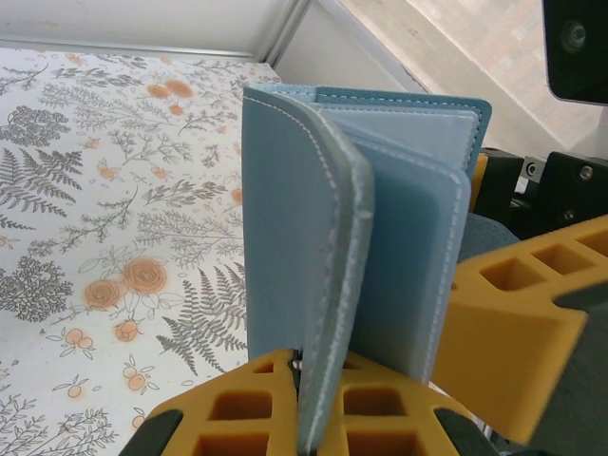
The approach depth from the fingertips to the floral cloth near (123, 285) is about twenty-one centimetres.
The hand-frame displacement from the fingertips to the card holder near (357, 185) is one centimetre to the right, five centimetres up and two centimetres back.
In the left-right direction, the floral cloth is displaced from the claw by seventeen centimetres to the left.
